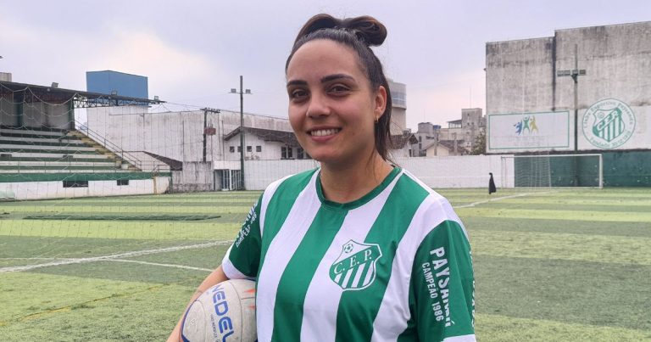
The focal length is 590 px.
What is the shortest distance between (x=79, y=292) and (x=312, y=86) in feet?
18.2

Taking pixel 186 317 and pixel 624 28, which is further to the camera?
pixel 624 28

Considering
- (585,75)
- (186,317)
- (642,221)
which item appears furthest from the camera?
(585,75)

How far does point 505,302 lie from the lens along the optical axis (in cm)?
557

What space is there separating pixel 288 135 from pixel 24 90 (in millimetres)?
17358

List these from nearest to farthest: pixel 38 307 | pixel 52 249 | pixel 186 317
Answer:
1. pixel 186 317
2. pixel 38 307
3. pixel 52 249

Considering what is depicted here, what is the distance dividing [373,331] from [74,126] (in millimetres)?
40563

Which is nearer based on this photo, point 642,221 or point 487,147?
point 642,221

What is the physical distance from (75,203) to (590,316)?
23009 mm

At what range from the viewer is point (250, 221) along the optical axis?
6.82ft

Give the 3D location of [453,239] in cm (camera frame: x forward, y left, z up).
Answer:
(152, -33, -18)

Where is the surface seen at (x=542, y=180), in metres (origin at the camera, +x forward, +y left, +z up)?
(34.69, -12.85, -0.55)

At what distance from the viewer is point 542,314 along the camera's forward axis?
5.14 m

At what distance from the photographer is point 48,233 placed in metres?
12.7

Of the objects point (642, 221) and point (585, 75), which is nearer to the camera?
point (642, 221)

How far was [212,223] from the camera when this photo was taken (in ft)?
46.5

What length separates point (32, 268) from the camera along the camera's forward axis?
810cm

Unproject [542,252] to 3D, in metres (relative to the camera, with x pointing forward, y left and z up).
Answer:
(8.77, -3.24, -1.22)

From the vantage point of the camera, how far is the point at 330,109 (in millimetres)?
1663

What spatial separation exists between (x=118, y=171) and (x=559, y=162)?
25.8m

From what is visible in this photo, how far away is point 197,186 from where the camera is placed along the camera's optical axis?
125 feet

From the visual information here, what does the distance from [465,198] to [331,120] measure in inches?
895

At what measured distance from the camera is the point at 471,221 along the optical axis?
13961 millimetres
